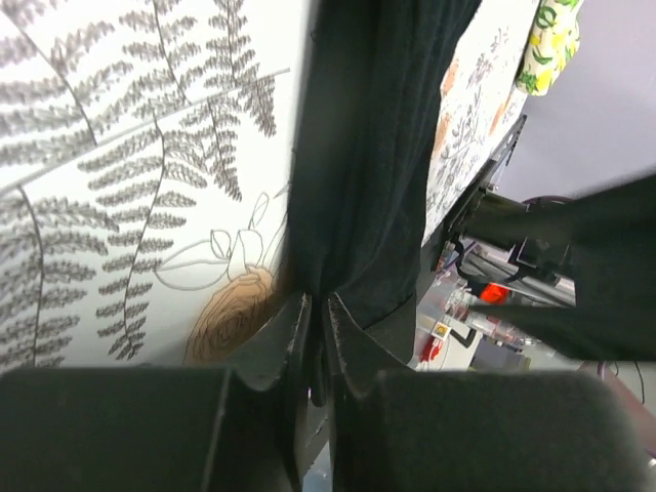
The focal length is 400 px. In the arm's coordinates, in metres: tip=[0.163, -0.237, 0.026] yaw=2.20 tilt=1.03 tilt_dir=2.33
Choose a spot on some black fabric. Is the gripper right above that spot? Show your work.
Black fabric: pixel (383, 53)
Spot straight below the gripper: (292, 287)
Offset right in the picture ≈ 0.032 m
Offset up in the picture ≈ 0.078 m
Picture right, in the arm's axes = (cos(yaw), sin(yaw)) = (cos(2.20), sin(2.20)) = (-0.589, 0.808)
Picture up, in the arm's axes = (-sin(yaw), cos(yaw)) = (-0.808, -0.589)
Move = offset right · picture right + offset up · picture up = 0.032 · (-0.589, 0.808) + 0.078 · (-0.808, -0.589) = (-0.082, -0.020) m
Target = tip + move = (0.163, -0.237) + (-0.082, -0.020) = (0.081, -0.257) m
Length of the move = √((-0.082)² + (-0.020)²) = 0.084 m
Lined up (within 0.02 m)? 0.084 ≥ 0.02, so no
